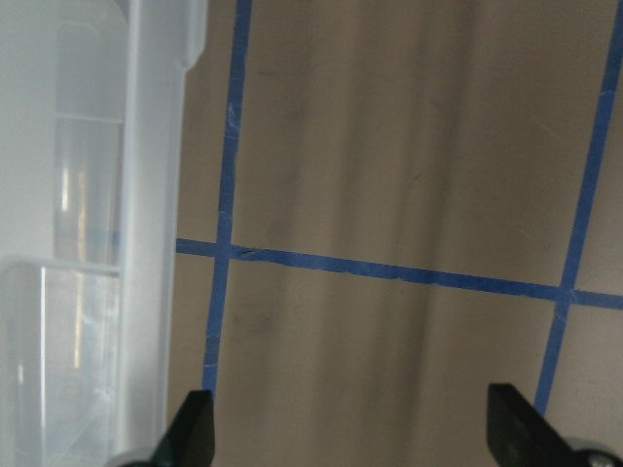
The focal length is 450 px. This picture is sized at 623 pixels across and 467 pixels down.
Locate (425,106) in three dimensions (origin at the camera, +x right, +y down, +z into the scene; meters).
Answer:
(0.072, -0.081, 0.289)

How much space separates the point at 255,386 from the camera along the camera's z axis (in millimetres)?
321

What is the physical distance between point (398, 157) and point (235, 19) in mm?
134

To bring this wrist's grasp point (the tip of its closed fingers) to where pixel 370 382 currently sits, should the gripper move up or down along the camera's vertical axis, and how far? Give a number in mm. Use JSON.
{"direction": "down", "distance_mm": 48}

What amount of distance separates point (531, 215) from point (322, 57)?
0.170 meters

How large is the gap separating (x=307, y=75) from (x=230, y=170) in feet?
0.257

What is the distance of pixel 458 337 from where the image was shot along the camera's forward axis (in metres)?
0.312

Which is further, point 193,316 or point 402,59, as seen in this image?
point 193,316

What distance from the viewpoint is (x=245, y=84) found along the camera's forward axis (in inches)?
11.34

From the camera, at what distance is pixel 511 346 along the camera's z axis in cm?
31.3

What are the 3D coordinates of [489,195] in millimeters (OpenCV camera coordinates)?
(115, -25, 297)

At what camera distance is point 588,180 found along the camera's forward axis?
0.293m

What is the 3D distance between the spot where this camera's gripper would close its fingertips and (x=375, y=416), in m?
0.182

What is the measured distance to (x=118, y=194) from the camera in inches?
11.25

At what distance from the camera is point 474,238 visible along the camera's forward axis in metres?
0.301

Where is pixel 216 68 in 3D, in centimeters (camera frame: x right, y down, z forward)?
(-6.1, -10.5, 28.7)

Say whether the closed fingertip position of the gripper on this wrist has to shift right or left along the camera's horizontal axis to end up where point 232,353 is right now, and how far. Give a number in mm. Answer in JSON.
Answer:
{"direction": "left", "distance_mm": 69}

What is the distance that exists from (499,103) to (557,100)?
36mm

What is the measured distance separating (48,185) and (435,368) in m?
0.280

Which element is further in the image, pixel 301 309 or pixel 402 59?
pixel 301 309

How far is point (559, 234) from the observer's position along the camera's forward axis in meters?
0.300

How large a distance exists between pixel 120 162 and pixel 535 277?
28.1cm

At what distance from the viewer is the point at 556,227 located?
0.299 metres

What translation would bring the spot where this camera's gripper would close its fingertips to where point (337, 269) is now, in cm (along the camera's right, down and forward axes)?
(0.4, -3.3, 14.7)
